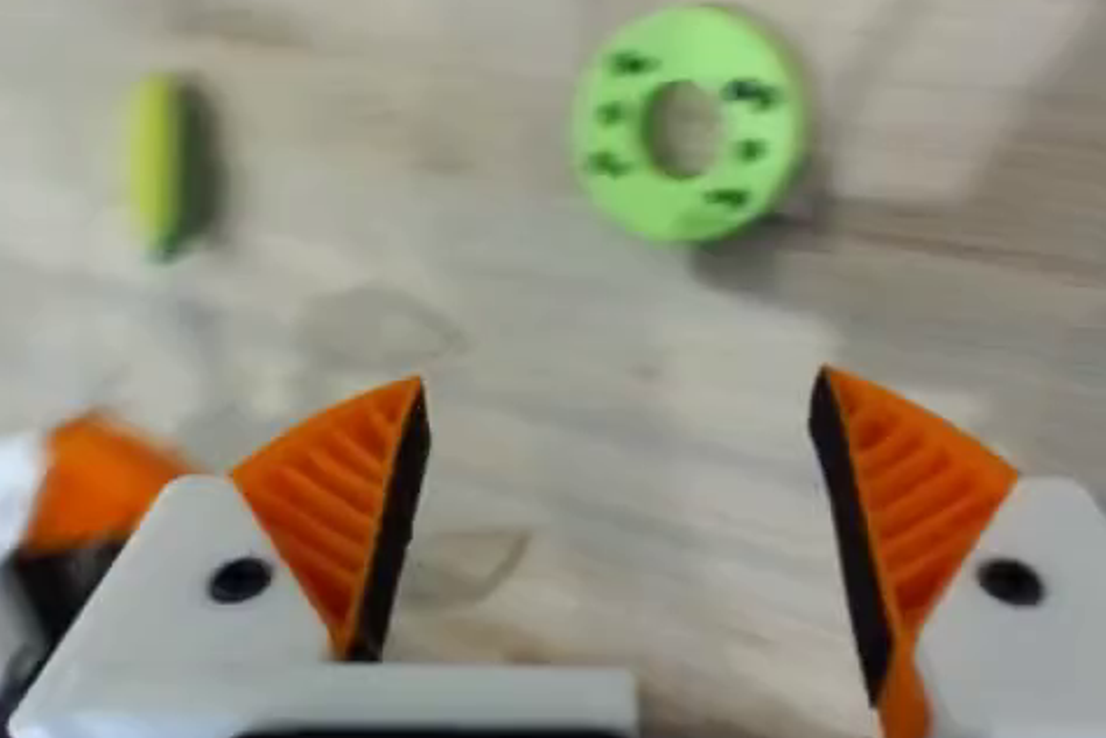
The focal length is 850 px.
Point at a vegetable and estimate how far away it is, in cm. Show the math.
Location: (159, 164)
Edges: (170, 72), (177, 252)
Span in pixels = √((177 - 170)² + (252 - 72)²) = 180 px
True span ≈ 9.0 cm
Depth = focal length · true span / span in pixels = 850 · 9.0 / 180 = 42.5 cm
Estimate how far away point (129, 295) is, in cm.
49.8
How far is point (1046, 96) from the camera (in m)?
0.292
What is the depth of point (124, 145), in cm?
46.3
